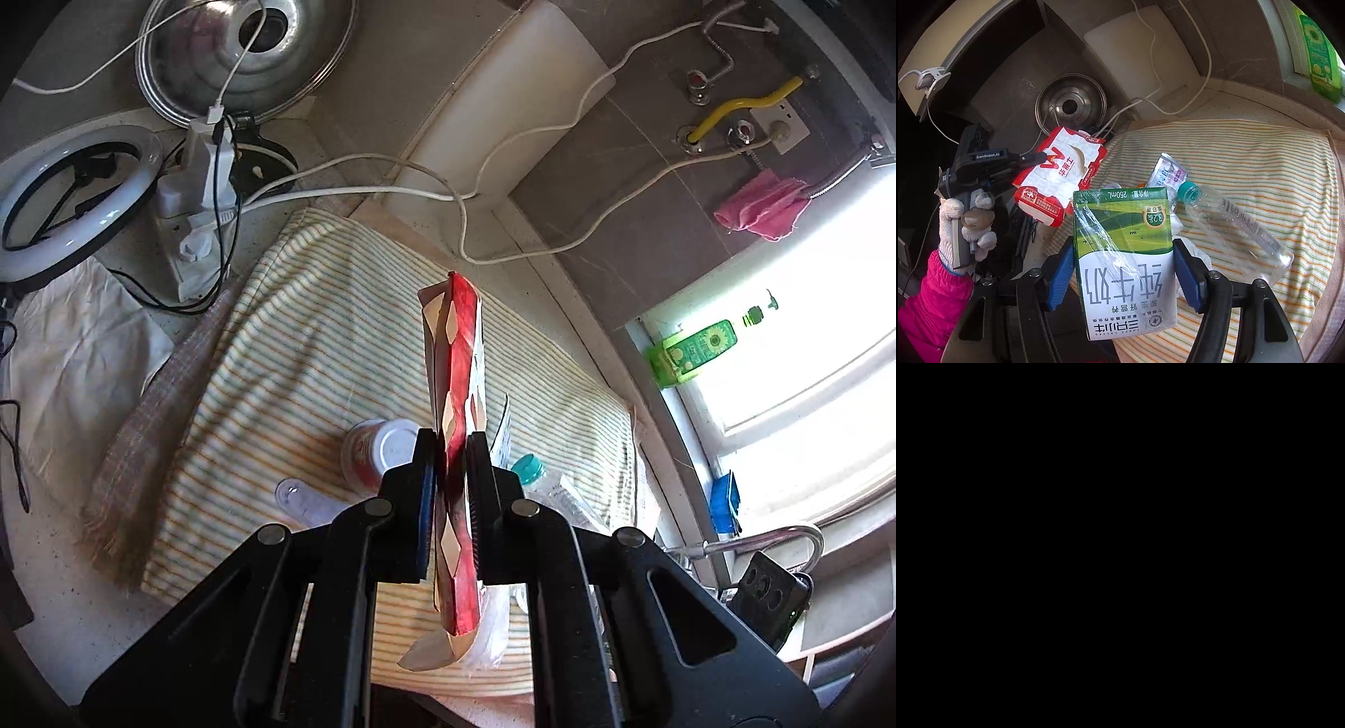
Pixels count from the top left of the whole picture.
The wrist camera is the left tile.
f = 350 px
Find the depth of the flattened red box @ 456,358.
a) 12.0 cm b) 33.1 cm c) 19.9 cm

a

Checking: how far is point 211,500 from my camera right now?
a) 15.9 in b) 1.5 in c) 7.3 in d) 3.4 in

c

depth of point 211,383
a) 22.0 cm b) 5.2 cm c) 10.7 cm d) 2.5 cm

a

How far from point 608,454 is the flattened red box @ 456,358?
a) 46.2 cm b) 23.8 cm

a

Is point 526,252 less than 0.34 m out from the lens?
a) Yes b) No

b

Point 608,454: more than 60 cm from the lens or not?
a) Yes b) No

b

